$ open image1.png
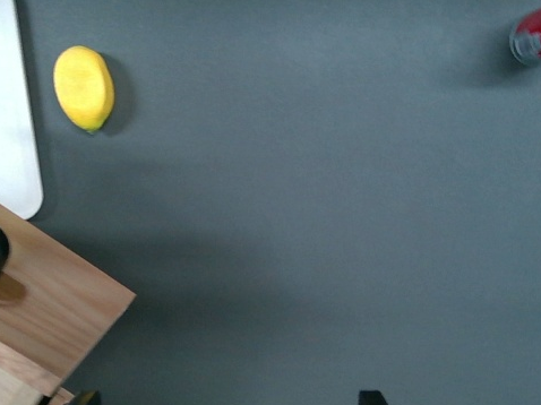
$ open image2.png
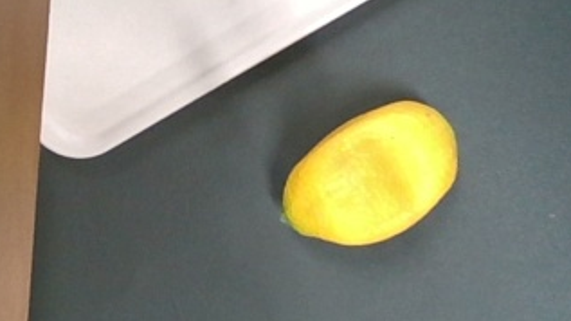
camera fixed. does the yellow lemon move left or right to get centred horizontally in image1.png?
right
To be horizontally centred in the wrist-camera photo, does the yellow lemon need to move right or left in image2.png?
left
